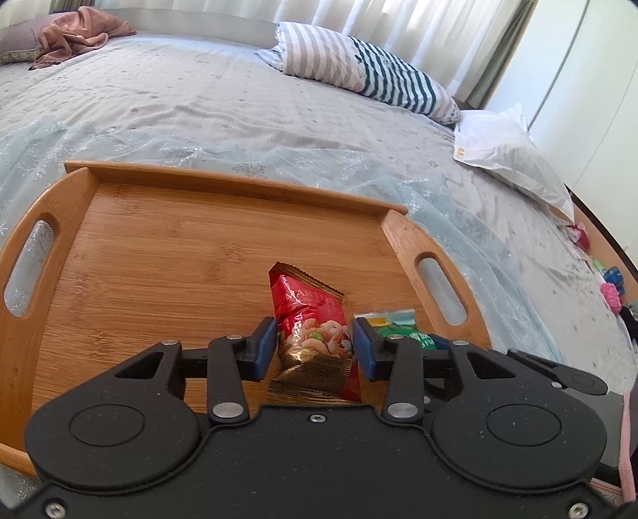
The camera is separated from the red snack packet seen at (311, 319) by 15 cm.
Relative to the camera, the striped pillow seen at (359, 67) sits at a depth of 97 cm.
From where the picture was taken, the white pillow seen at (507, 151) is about 78 cm away.
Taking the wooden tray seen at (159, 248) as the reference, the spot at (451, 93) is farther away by 129 cm.
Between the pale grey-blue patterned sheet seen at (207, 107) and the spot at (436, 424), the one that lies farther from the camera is the pale grey-blue patterned sheet seen at (207, 107).
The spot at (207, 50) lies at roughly 85 cm from the camera.
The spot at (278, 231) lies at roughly 26 cm from the camera.
